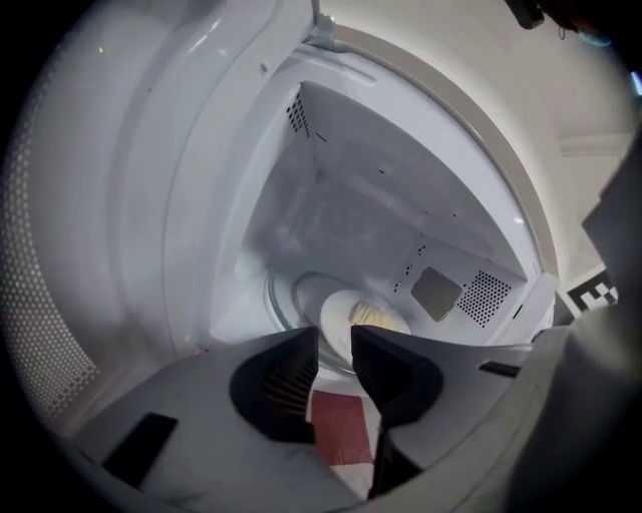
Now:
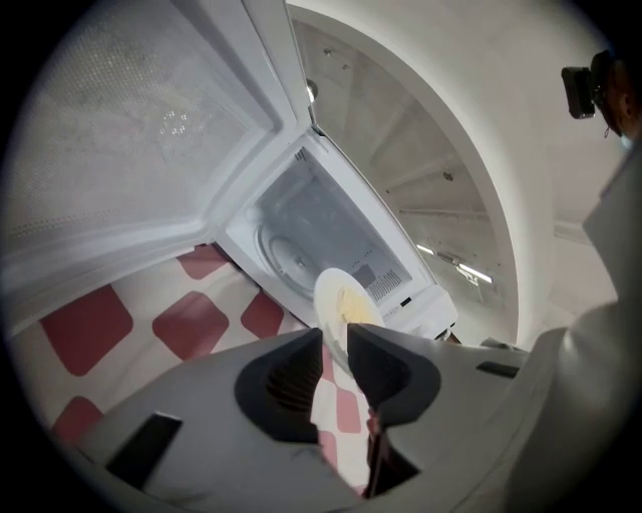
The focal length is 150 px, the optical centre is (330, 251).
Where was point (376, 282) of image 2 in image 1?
[465, 294]
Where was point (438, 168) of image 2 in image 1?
hidden
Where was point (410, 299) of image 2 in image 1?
[522, 306]
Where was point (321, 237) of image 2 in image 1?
[354, 251]
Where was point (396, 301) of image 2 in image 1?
[509, 317]
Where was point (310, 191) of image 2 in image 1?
[319, 195]
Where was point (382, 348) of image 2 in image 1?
on the gripper
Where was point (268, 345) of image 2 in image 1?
on the gripper
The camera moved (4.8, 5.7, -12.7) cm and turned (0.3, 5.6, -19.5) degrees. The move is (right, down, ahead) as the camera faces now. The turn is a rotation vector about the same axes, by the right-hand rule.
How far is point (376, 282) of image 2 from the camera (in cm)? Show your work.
Match in image 1: (465, 294)
Lens distortion: too large to triangulate
Depth: about 31.6 cm
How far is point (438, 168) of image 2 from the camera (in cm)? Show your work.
Match in image 1: hidden, so can't triangulate
Depth: about 239.8 cm
